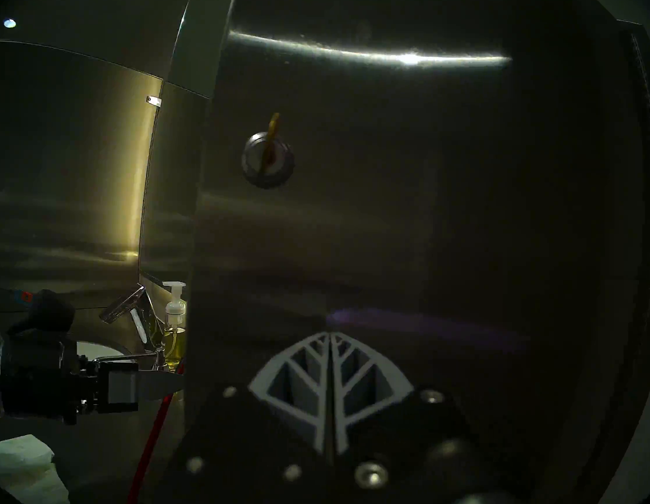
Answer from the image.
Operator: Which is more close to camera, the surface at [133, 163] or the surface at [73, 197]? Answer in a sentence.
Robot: Looking at the surface at [133, 163] and the surface at [73, 197], the camera sits closer to the surface at [73, 197].
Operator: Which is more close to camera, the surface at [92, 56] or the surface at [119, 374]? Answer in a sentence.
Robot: Looking at the surface at [92, 56] and the surface at [119, 374], the camera sits closer to the surface at [119, 374].
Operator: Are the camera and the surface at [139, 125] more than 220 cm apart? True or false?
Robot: False
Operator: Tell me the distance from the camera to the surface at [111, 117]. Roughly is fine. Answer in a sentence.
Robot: The distance from the camera to the surface at [111, 117] comes out to 91 cm.
